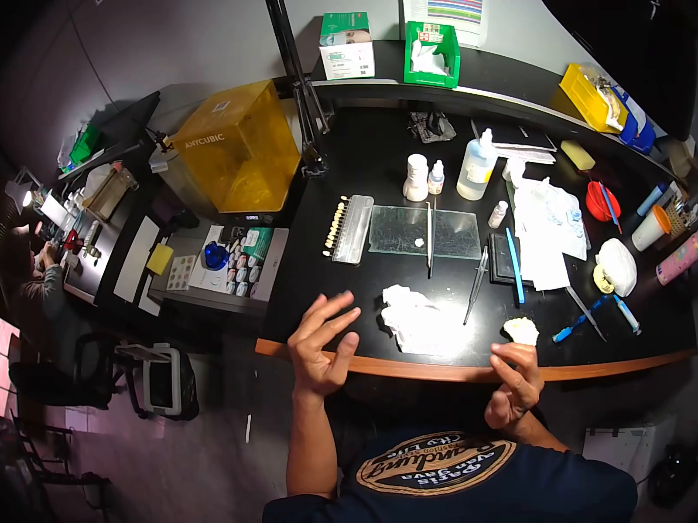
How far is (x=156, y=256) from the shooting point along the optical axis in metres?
0.756

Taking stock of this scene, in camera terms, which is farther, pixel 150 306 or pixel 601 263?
pixel 150 306

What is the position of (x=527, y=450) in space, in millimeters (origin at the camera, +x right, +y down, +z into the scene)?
(213, 228, 207)

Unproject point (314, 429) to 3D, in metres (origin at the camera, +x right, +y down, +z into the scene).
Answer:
(-0.051, 0.236, 0.323)

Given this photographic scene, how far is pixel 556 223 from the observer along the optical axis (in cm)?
42.1

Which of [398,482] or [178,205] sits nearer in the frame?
[398,482]

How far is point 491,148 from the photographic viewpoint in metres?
0.394

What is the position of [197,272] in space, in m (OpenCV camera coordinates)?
(-0.454, 0.028, 0.710)

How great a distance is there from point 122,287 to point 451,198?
3.210 feet

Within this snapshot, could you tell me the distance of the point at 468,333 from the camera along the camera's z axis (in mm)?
371

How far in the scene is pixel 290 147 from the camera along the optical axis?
2.315 ft

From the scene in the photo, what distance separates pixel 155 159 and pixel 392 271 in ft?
2.440

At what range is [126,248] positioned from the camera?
2.066 ft

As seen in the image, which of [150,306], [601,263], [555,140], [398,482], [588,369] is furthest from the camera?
[150,306]

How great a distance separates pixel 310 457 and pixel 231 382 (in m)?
0.960

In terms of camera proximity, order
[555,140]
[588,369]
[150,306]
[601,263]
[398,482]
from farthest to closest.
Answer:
[150,306], [555,140], [601,263], [588,369], [398,482]

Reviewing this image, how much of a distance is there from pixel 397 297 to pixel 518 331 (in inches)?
7.87

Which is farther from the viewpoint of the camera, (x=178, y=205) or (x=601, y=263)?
(x=178, y=205)

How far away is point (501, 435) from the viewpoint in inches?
11.63

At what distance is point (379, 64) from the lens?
1.440 ft

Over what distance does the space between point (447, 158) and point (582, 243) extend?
14.39 inches

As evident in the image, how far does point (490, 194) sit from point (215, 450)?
1.423 meters

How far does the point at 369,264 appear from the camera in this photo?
1.468ft
